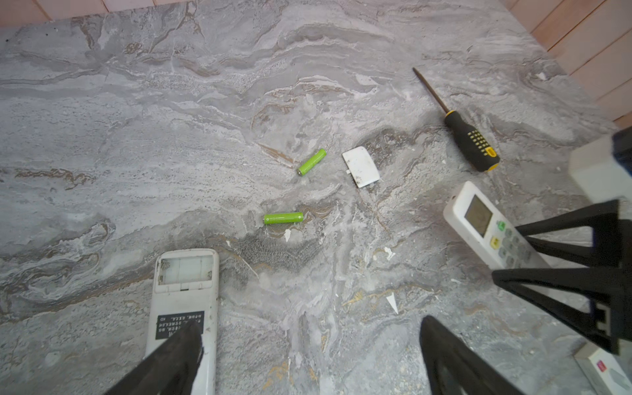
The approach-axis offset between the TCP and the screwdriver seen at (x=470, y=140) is 243 mm.
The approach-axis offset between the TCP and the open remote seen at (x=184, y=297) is 80 mm.
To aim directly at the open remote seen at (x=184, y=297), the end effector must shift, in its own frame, down.
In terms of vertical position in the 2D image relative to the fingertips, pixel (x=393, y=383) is further down.
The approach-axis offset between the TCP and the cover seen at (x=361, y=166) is 208 mm.
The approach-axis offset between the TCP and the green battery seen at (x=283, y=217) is 148 mm.
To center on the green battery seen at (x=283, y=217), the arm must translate left.
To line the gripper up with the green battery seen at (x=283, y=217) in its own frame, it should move 25 mm left and 33 mm down.
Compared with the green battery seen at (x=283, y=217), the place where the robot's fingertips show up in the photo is lower.
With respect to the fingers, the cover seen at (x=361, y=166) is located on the right.
